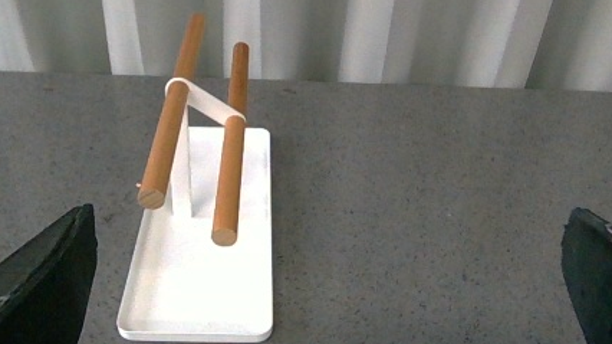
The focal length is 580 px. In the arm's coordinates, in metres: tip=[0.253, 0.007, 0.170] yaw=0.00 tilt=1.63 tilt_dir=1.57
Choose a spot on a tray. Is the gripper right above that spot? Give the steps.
Tray: pixel (201, 259)
Going straight down, the gripper lands: below the picture
Error right in the picture ≈ -0.057 m
Error up in the picture ≈ 0.271 m
Picture right, in the arm's axes = (cos(yaw), sin(yaw)) = (cos(0.00), sin(0.00)) = (1.000, 0.000)
Picture up, in the arm's axes = (-sin(yaw), cos(yaw)) = (0.000, 1.000)
Move = error right × picture right + error up × picture up = -0.057 × (1.000, 0.000) + 0.271 × (0.000, 1.000) = (-0.057, 0.271) m
Target = tip + move = (0.253, 0.007) + (-0.057, 0.271) = (0.196, 0.278) m
Distance to move = √((-0.057)² + 0.271²) = 0.277 m
Lined up (within 0.02 m)? 0.277 ≥ 0.02, so no
